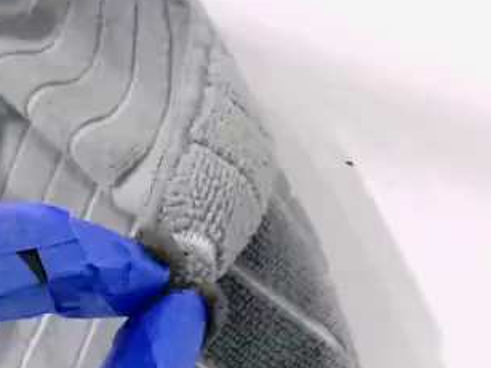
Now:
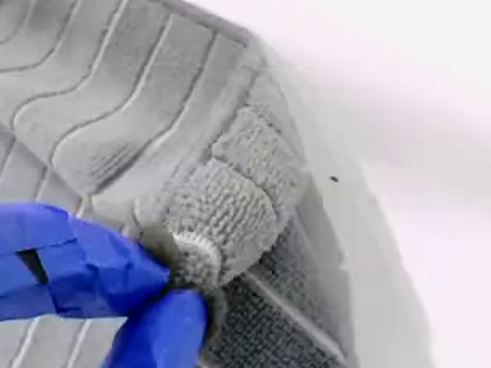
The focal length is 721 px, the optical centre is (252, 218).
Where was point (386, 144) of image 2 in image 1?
[392, 137]
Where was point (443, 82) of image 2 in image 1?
[449, 76]
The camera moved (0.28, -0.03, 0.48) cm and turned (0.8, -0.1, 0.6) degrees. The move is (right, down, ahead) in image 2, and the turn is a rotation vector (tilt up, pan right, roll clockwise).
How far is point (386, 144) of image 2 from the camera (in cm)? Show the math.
Match in image 1: (392, 137)
Lens distortion: small
With the camera's turn undone = (392, 137) rotated by (-0.8, 0.1, -0.6) degrees = (392, 146)
Parallax in x = 392 - 386 = 6 px, too small to triangulate
Depth by eye ~ 18.8 cm
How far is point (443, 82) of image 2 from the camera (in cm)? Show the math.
Match in image 1: (449, 76)
Lens distortion: small
With the camera's turn undone = (449, 76) rotated by (-0.8, 0.1, -0.6) degrees = (448, 84)
Parallax in x = 448 - 443 = 5 px, too small to triangulate
Depth by eye ~ 18.0 cm
